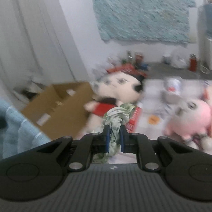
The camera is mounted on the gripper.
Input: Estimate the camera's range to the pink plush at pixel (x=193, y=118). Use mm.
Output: 202 millimeters, roughly.
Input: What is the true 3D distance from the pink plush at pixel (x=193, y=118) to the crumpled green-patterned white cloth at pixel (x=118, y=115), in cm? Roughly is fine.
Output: I get 17 centimeters.
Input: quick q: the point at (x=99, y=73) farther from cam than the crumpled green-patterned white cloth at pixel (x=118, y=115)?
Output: yep
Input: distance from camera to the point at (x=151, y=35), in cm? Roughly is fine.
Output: Looks like 129 centimeters.
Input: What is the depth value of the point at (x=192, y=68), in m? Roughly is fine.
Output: I'd estimate 1.18 meters.
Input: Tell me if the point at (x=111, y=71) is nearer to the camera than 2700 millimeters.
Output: yep
